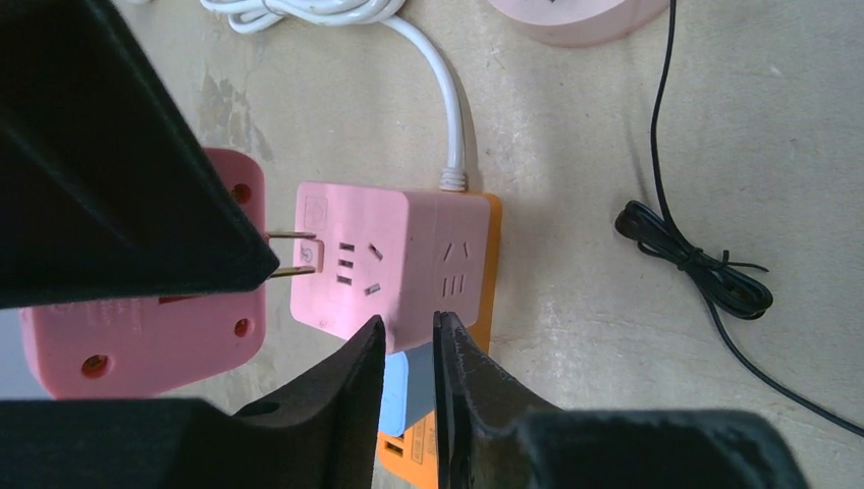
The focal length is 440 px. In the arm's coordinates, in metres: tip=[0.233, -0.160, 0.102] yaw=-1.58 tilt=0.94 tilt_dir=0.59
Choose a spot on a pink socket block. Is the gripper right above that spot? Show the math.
Pink socket block: pixel (397, 247)
Where the gripper would land: (532, 281)
Error right in the picture ≈ -0.007 m
Error up in the picture ≈ 0.024 m
Picture right, in the arm's axes = (cos(yaw), sin(yaw)) = (cos(-1.58), sin(-1.58)) = (-0.009, -1.000)
Picture up, in the arm's axes = (-sin(yaw), cos(yaw)) = (1.000, -0.009)
Move = error right × picture right + error up × picture up = -0.007 × (-0.009, -1.000) + 0.024 × (1.000, -0.009) = (0.024, 0.007) m
Target = tip + move = (0.233, -0.160) + (0.024, 0.007) = (0.257, -0.153) m
Distance to move = √(0.024² + 0.007²) = 0.025 m
Lined up (within 0.02 m)? 0.025 ≥ 0.02, so no
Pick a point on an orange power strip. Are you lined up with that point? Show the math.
Orange power strip: pixel (406, 453)
Where the gripper would land: (532, 281)
Error right in the picture ≈ -0.054 m
Error up in the picture ≈ -0.097 m
Picture right, in the arm's axes = (cos(yaw), sin(yaw)) = (cos(-1.58), sin(-1.58)) = (-0.009, -1.000)
Picture up, in the arm's axes = (-sin(yaw), cos(yaw)) = (1.000, -0.009)
Move = error right × picture right + error up × picture up = -0.054 × (-0.009, -1.000) + (-0.097) × (1.000, -0.009) = (-0.097, 0.055) m
Target = tip + move = (0.233, -0.160) + (-0.097, 0.055) = (0.136, -0.105) m
Distance to move = √((-0.097)² + 0.055²) = 0.112 m
Lined up (within 0.02 m)? 0.112 ≥ 0.02, so no
